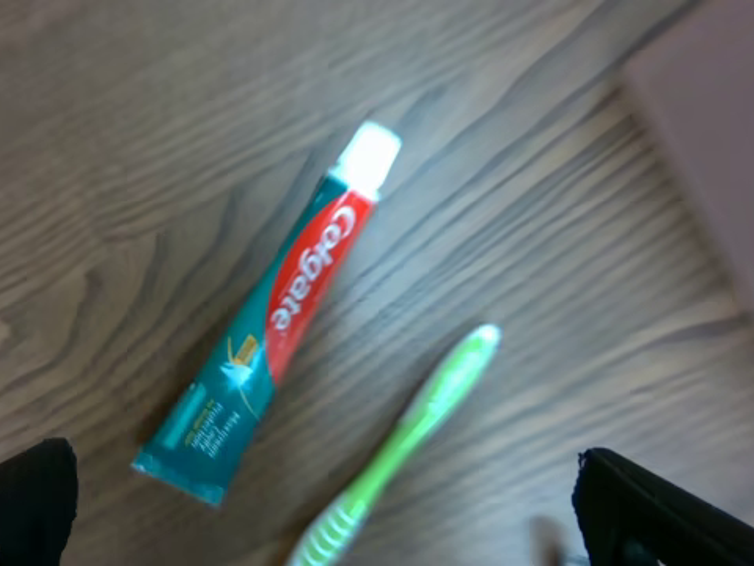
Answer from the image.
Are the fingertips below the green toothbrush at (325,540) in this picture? No.
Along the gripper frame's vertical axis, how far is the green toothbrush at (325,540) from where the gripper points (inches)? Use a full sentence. The gripper's vertical error to the green toothbrush at (325,540), expressed in its own frame, is 3.6 in down.
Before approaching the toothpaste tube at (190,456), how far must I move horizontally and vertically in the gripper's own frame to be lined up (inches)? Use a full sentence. Aligning the claw with the toothpaste tube at (190,456) in the gripper's frame takes 2.0 in left and 2.5 in down.
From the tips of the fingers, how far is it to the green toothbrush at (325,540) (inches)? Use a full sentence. The Euclidean distance from the gripper fingertips to the green toothbrush at (325,540) is 4.2 in.
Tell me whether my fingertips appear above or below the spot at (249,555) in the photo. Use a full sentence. The fingertips appear above the spot at (249,555) in the photo.
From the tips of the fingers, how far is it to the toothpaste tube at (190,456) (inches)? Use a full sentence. The Euclidean distance from the gripper fingertips to the toothpaste tube at (190,456) is 4.1 in.
